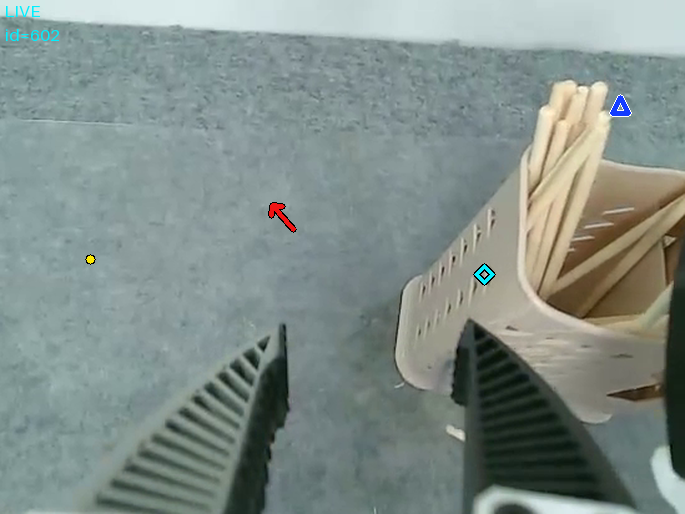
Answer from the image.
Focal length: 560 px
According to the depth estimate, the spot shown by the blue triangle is 470 millimetres from the camera.
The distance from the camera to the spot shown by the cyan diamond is 238 millimetres.
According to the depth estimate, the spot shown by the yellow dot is 334 millimetres from the camera.
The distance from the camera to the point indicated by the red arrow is 372 millimetres.
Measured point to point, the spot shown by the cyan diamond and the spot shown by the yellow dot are 231 millimetres apart.
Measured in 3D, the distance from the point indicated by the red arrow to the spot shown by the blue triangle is 306 millimetres.
